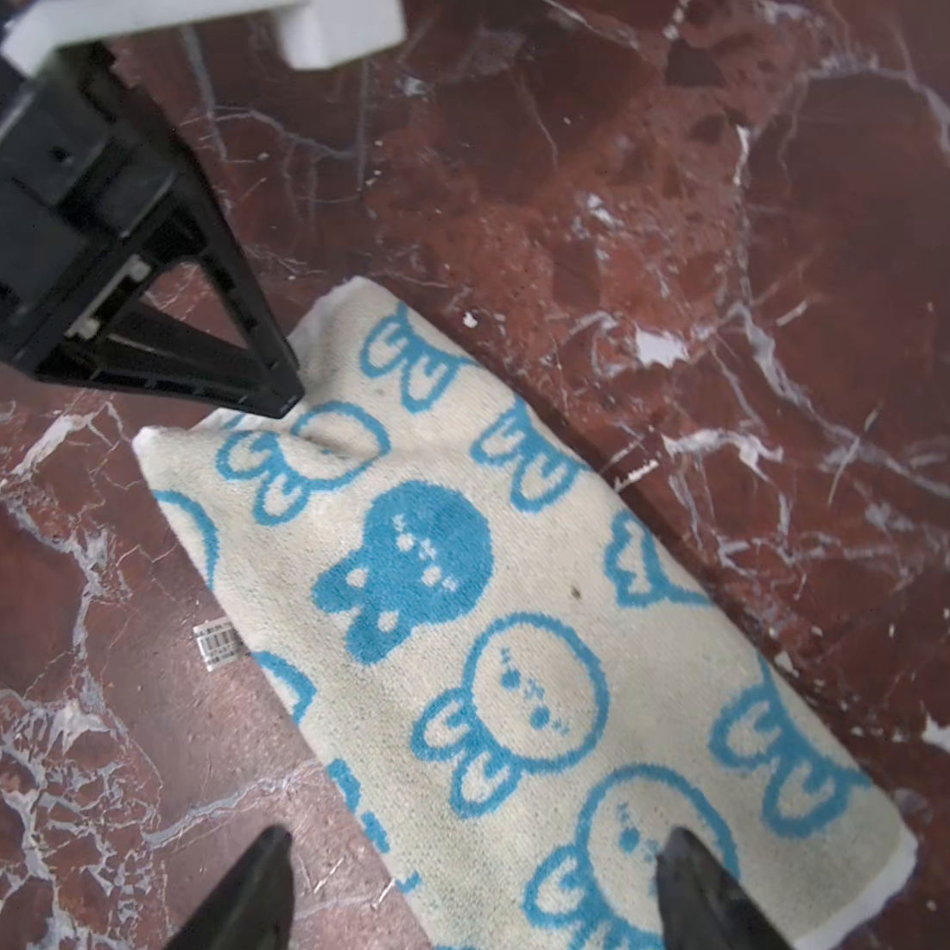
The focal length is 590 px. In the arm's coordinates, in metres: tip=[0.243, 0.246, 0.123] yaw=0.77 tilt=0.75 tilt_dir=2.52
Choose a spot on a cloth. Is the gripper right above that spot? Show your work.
Cloth: at (521, 686)
Where the gripper would land: (513, 770)
Offset right in the image: about 0.003 m
Offset up in the image: about 0.025 m
Image right, in the arm's axes = (cos(yaw), sin(yaw)) = (cos(0.77), sin(0.77)) = (0.718, 0.696)
Image up, in the arm's axes = (-sin(yaw), cos(yaw)) = (-0.696, 0.718)
Move = offset right * image right + offset up * image up = 0.003 * (0.718, 0.696) + 0.025 * (-0.696, 0.718) = (-0.015, 0.020) m
Goal = tip + move = (0.243, 0.246) + (-0.015, 0.020) = (0.228, 0.266) m
Distance to move = sqrt((-0.015)^2 + 0.020^2) = 0.025 m
Lined up (within 0.02 m)? 0.025 >= 0.02, so no
